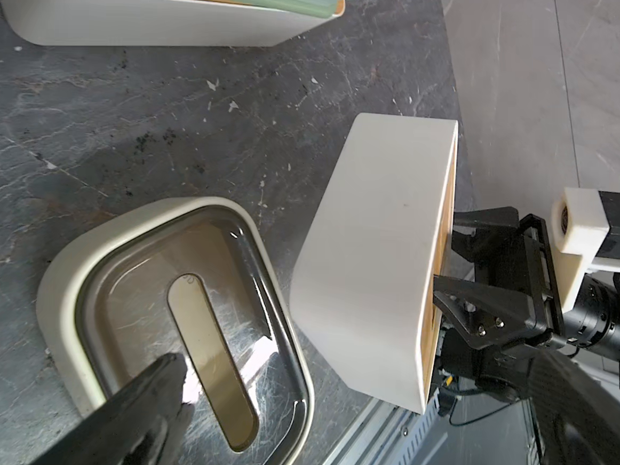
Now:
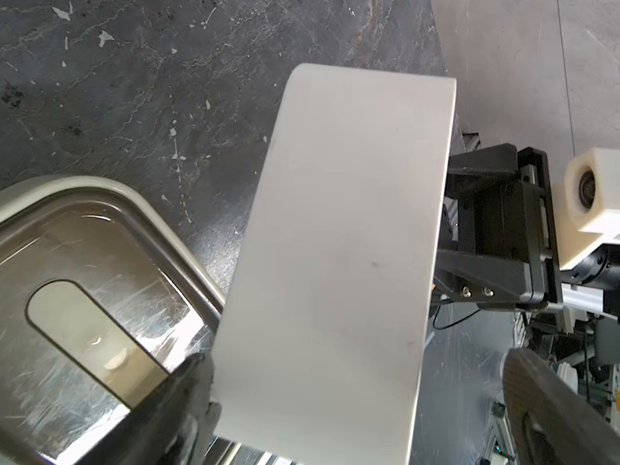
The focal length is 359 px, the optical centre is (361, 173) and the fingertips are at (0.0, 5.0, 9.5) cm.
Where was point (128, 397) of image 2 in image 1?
[211, 392]
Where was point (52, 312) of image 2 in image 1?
[181, 298]
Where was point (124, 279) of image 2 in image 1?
[230, 286]
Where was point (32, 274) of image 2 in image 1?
[178, 265]
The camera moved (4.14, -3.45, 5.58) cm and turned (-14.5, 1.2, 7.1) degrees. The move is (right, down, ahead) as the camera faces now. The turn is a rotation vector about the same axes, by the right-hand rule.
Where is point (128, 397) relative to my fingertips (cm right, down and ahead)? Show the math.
Match in image 1: (211, 392)
Lens distortion: small
With the camera's turn undone = (211, 392) rotated by (14.5, -1.2, -7.1) degrees = (240, 298)
Disparity in x = 240 − 128 = 112 px
Pixels from centre = 240 − 361 = -121 px
Depth = (focal length × move right − pixels from centre × move ahead) ÷ disparity = (359 × 4.14 − (-121) × 5.58) ÷ 112 = (1486.26 − (-675.18)) ÷ 112 = 2161.44 ÷ 112 = 19.3 cm
Right of the camera ≈ -12.6 cm
Down from the camera ≈ 11.3 cm
From the fingertips = (right, down, depth) − fingertips = (-12.6, 11.3, 19.3) − (0.0, 5.0, 9.5) = (-12.6, 6.3, 9.8) cm
Is that point where the fingertips would close? no
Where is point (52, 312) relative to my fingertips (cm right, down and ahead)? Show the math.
Match in image 1: (181, 298)
Lens distortion: small
With the camera's turn undone = (181, 298) rotated by (14.5, -1.2, -7.1) degrees = (193, 224)
Disparity in x = 193 − 52 = 141 px
Pixels from centre = 193 − 361 = -168 px
Depth = (focal length × move right − pixels from centre × move ahead) ÷ disparity = (359 × 4.14 − (-168) × 5.58) ÷ 141 = (1486.26 − (-937.44)) ÷ 141 = 2423.7 ÷ 141 = 17.2 cm
Right of the camera ≈ -14.9 cm
Down from the camera ≈ 6.3 cm
From the fingertips = (right, down, depth) − fingertips = (-14.9, 6.3, 17.2) − (0.0, 5.0, 9.5) = (-14.9, 1.3, 7.7) cm
Is that point where the fingertips would close? no
